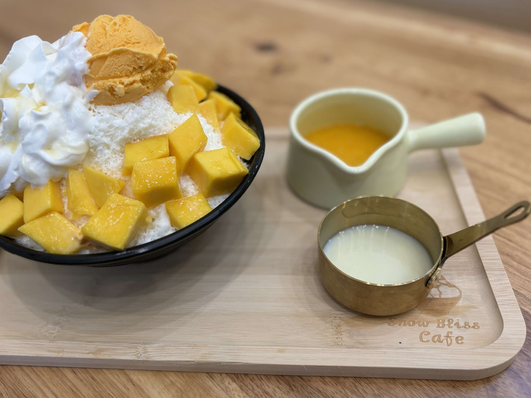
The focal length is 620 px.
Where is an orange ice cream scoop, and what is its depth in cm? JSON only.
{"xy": [124, 59], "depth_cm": 38.3}
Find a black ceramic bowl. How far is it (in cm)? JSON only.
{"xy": [135, 251], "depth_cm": 36.8}
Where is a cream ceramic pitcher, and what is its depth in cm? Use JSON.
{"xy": [383, 162], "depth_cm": 43.6}
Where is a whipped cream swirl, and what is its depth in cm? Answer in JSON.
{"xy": [31, 117], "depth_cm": 38.4}
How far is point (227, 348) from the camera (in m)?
0.38
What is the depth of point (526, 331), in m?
0.37
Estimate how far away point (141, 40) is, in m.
0.39
